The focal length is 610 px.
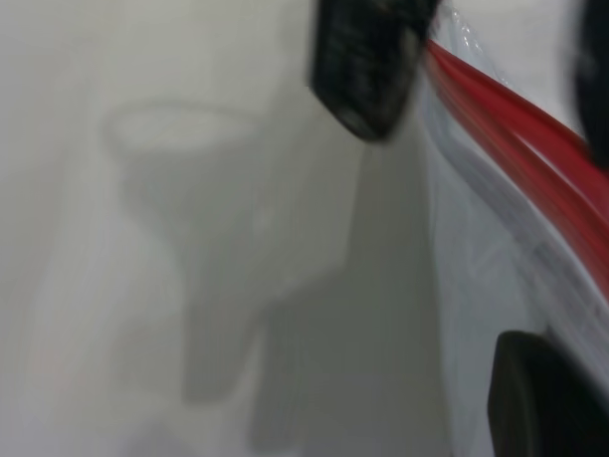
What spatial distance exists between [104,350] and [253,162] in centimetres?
12.6

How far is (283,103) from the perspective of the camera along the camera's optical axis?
0.362m

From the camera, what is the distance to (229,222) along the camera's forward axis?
0.313 meters

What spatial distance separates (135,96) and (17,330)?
144 mm

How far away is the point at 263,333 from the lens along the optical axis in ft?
0.937

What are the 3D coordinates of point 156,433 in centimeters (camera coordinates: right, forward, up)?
(-6.1, 25.3, -8.5)

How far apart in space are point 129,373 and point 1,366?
5.1 centimetres

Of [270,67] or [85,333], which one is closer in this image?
[85,333]

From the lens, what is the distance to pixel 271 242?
31.1 centimetres

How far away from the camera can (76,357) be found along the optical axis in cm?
26.5

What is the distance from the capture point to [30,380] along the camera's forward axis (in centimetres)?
25.6

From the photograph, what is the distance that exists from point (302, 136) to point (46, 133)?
135 mm

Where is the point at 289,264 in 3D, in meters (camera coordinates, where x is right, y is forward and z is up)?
(-0.008, 0.306, -0.018)

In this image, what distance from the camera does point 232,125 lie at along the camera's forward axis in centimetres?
34.6

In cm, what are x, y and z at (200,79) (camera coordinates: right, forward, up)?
(-6.1, 36.0, 8.7)

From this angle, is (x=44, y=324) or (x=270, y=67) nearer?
(x=44, y=324)

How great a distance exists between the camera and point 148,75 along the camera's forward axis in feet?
1.160

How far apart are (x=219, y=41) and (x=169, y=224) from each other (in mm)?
135

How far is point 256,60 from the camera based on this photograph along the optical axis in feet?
1.232

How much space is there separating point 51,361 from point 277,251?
0.114 metres
